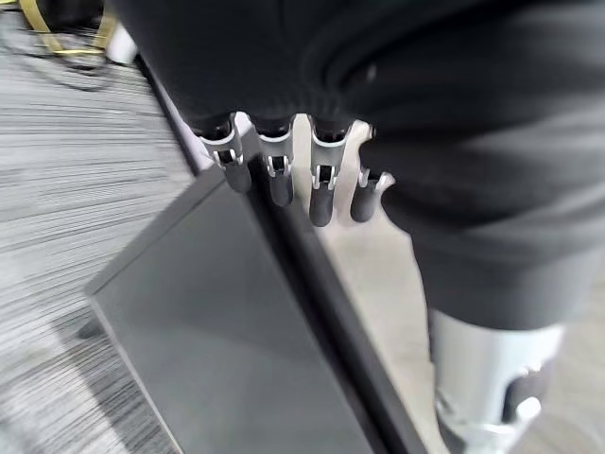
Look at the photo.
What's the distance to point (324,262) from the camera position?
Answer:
9.8 inches
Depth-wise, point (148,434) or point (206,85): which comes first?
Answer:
point (206,85)
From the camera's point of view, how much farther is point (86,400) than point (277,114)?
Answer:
18.2 inches
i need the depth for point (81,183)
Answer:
26.9 inches
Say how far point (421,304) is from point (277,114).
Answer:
7.2 inches
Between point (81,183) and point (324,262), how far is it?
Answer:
27.8 inches
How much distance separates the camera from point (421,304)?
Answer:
8.8 inches
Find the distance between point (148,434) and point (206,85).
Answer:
29.4 inches
